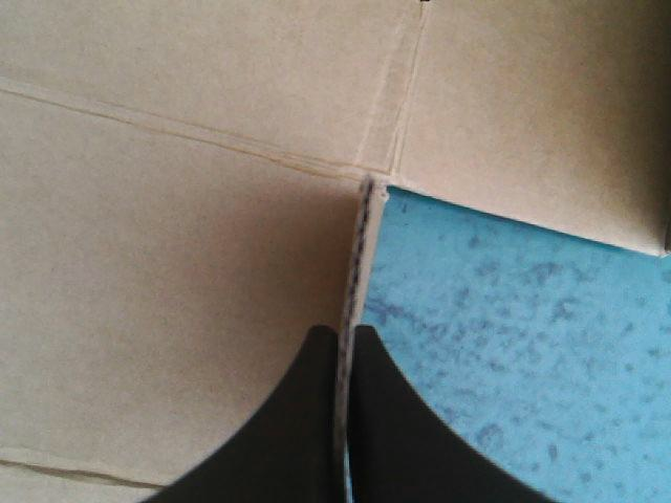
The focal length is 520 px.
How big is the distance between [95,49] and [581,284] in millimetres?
181

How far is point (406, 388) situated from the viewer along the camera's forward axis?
0.091 metres

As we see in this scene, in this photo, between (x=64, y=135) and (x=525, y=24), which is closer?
(x=64, y=135)

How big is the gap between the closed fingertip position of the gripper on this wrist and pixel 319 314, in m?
0.048

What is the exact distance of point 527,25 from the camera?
187 millimetres

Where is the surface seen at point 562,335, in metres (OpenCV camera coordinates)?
(0.082, 0.039, 0.189)

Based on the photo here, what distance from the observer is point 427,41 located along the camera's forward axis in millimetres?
179

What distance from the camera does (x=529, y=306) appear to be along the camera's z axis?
0.186 meters

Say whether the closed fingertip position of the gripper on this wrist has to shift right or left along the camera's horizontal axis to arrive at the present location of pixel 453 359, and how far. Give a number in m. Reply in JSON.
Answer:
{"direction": "right", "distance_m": 0.040}

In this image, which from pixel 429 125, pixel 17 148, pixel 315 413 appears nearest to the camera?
pixel 315 413

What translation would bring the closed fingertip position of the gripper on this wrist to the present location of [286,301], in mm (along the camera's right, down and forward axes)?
(-17, -8, 46)

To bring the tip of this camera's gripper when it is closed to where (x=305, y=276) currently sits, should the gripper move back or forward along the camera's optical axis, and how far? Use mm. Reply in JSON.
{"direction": "forward", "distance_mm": 47}

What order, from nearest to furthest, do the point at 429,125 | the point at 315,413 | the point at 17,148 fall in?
1. the point at 315,413
2. the point at 17,148
3. the point at 429,125

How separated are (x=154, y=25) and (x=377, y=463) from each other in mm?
144

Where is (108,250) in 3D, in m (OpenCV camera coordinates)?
(-0.068, 0.007, 0.157)

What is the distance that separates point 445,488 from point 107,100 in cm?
14.3

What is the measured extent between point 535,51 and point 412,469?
0.543 feet

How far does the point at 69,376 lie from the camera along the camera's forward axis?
15.5cm

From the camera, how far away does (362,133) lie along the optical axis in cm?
17.4

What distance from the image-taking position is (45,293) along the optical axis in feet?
0.504

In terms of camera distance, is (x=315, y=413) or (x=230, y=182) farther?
(x=230, y=182)

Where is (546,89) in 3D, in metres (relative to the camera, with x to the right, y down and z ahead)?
(0.077, -0.050, 0.188)

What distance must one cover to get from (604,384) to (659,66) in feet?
0.399

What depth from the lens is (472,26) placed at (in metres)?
0.183

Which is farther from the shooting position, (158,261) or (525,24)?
(525,24)

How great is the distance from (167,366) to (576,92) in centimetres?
17.0

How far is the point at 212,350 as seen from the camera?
163 millimetres
